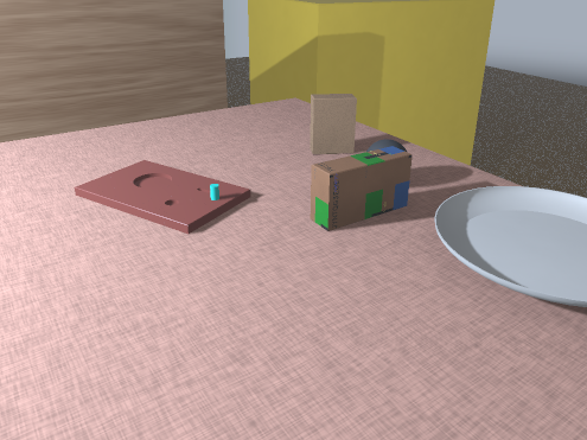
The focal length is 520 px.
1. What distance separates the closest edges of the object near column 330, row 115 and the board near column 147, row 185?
129mm
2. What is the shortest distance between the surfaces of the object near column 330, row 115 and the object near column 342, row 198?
119mm
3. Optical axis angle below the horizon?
28 degrees
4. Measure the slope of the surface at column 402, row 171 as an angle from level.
90 degrees
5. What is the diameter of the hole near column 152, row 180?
36mm
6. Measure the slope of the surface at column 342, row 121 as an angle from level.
90 degrees
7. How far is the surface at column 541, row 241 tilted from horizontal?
0 degrees
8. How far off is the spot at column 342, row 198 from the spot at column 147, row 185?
195mm
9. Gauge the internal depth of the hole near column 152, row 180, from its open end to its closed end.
4mm
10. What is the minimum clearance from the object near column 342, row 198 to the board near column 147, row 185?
70mm
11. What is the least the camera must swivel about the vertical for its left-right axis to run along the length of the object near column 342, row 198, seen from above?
32 degrees
